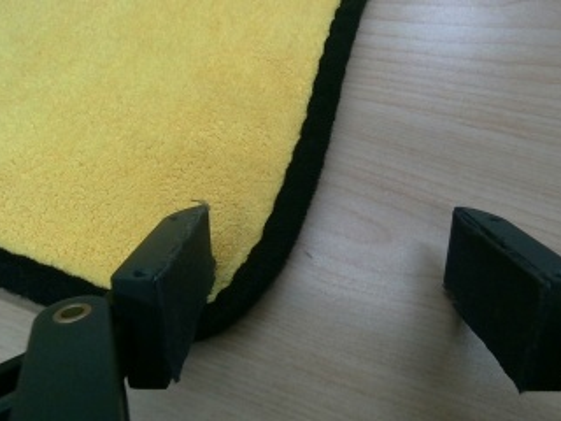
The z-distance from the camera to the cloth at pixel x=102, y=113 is 6 inches.
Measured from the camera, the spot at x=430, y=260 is 5 inches away.
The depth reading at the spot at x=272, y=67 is 6 inches.
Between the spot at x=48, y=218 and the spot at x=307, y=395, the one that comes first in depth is the spot at x=307, y=395.
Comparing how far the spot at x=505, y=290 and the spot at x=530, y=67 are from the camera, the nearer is the spot at x=505, y=290.
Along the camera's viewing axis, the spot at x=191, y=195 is 5 inches out.
